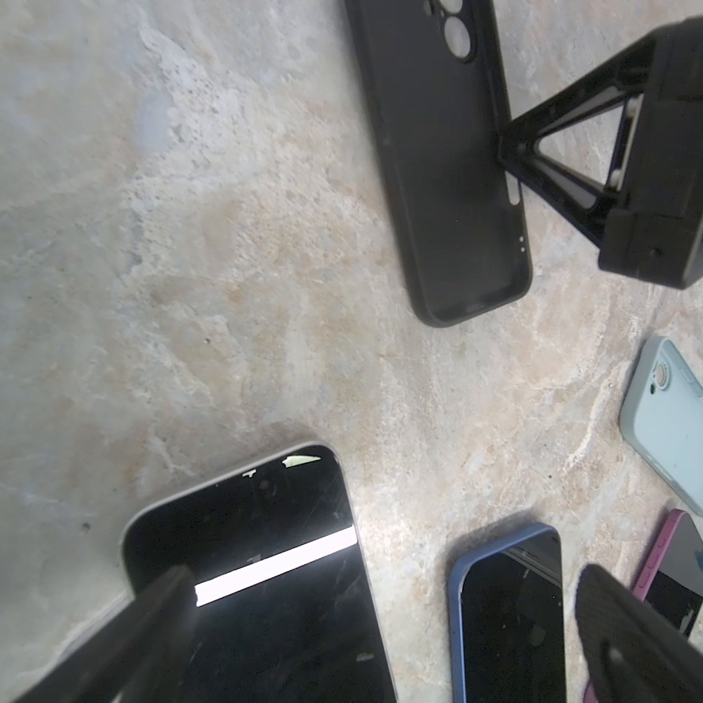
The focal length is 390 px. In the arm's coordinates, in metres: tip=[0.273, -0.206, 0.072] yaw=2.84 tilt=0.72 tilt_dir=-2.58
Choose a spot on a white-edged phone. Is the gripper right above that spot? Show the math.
White-edged phone: at (270, 596)
Going straight down, the gripper lands at: (308, 522)
Gap right in the picture ≈ -0.013 m
Gap up in the picture ≈ -0.021 m
Picture right, in the arm's axes = (cos(yaw), sin(yaw)) = (cos(2.84), sin(2.84)) = (-0.955, 0.297)
Picture up, in the arm's axes = (-sin(yaw), cos(yaw)) = (-0.297, -0.955)
Move = gap right · picture right + gap up · picture up = -0.013 · (-0.955, 0.297) + (-0.021) · (-0.297, -0.955) = (0.019, 0.016) m
Goal = tip + move = (0.273, -0.206) + (0.019, 0.016) = (0.292, -0.190) m
Length of the move = √(0.019² + 0.016²) = 0.025 m
Lined up (within 0.02 m)? 0.025 ≥ 0.02, so no
